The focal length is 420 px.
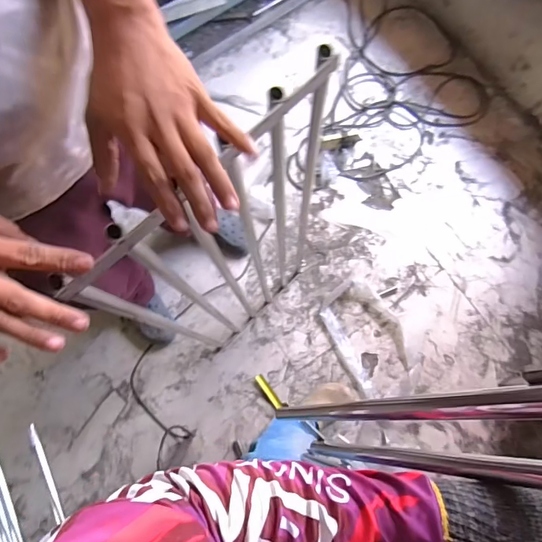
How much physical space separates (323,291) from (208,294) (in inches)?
14.86

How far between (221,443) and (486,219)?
44.93 inches

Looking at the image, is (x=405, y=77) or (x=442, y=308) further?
(x=405, y=77)

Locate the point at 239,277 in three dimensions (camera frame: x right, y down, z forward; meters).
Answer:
(-0.104, 0.022, 1.395)

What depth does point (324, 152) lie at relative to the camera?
4.674ft

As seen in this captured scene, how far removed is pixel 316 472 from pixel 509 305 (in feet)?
4.125

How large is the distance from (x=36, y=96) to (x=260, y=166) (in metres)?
1.113

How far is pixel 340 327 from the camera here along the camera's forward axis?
4.438 feet

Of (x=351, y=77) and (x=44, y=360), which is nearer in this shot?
(x=44, y=360)

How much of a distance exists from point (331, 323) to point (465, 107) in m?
0.920

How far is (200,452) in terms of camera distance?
1.272 meters

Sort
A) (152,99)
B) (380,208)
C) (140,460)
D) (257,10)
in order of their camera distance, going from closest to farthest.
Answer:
1. (152,99)
2. (140,460)
3. (380,208)
4. (257,10)

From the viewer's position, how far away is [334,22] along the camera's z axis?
1602mm

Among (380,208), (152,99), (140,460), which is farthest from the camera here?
(380,208)

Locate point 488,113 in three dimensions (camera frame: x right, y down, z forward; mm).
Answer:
(772, -560, 1487)

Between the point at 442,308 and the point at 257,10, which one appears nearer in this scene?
the point at 442,308

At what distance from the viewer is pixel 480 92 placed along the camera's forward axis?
4.920 ft

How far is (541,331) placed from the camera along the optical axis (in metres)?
1.327

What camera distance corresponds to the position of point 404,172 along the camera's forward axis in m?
1.469

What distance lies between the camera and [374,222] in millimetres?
1438

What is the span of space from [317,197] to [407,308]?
1.581 feet

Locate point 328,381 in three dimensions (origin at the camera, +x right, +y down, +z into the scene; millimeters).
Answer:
(182, 351, 1317)

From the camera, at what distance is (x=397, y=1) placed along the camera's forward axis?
1.611 meters
